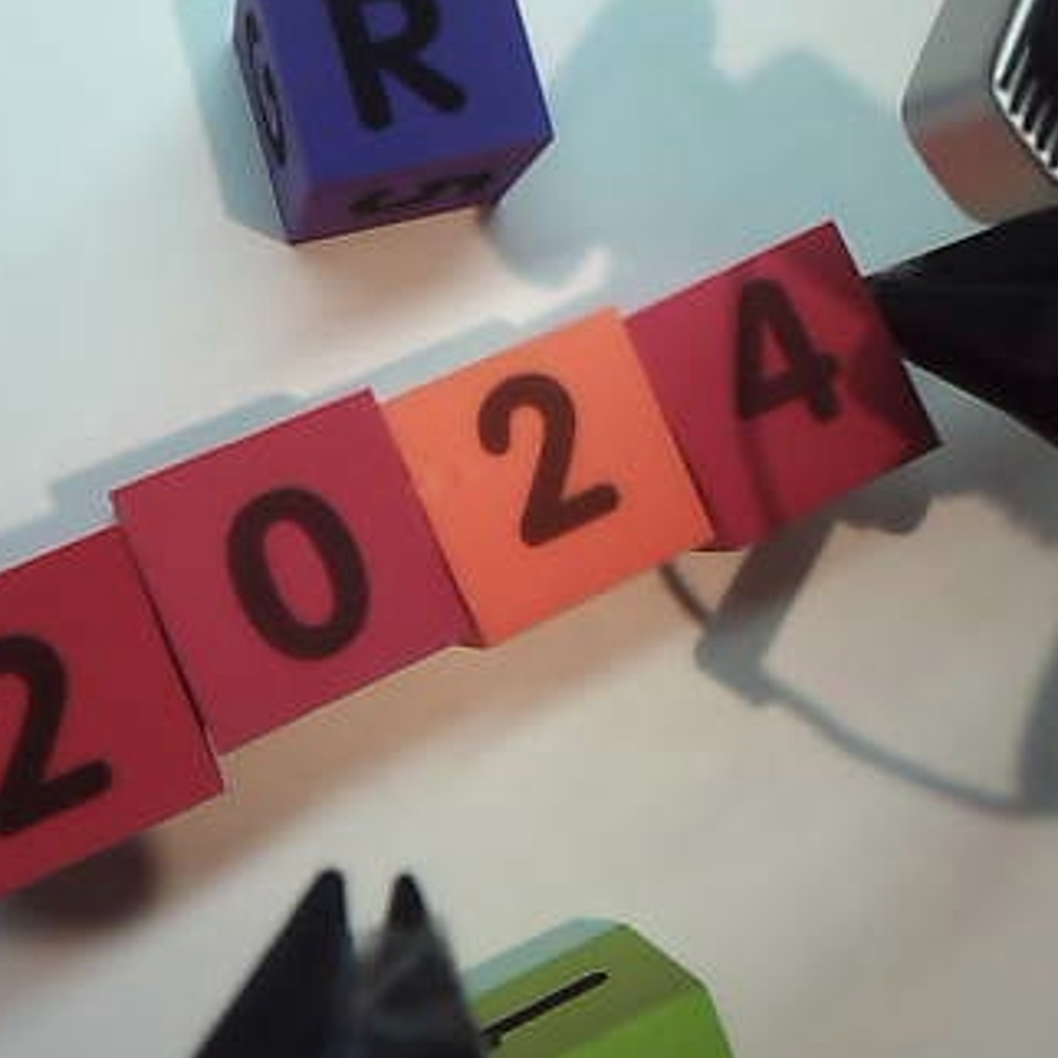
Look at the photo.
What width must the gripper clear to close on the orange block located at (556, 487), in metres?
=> approx. 0.05 metres
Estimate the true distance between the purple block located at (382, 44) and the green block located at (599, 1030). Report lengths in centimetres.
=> approx. 19 centimetres
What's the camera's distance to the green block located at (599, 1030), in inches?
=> approx. 11 inches
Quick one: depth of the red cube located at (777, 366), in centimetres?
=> approx. 30 centimetres
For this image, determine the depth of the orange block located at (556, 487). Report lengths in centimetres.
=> approx. 28 centimetres
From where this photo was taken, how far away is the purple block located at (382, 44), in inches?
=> approx. 11 inches
